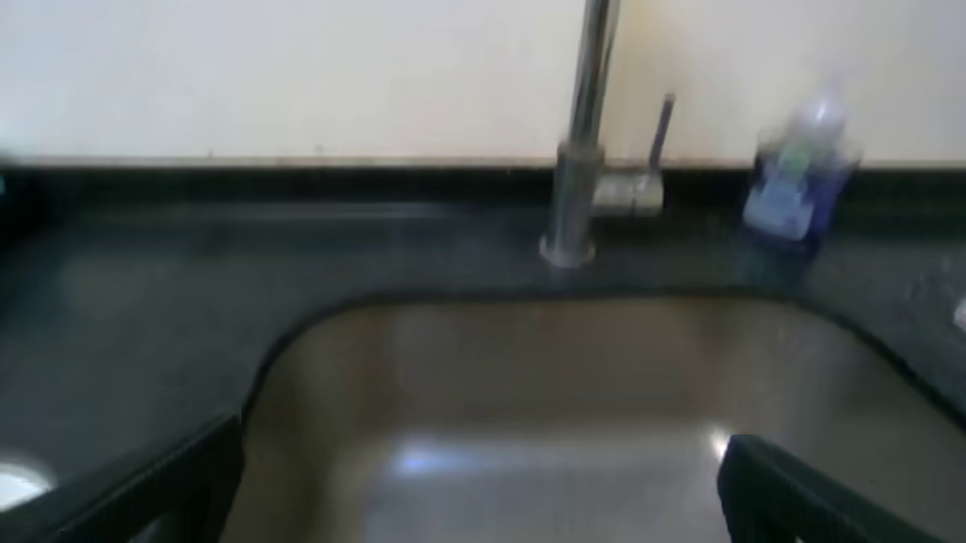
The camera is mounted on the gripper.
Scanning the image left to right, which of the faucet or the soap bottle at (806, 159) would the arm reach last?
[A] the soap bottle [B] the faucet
[A] the soap bottle
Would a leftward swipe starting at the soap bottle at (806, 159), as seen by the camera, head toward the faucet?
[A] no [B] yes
[B] yes
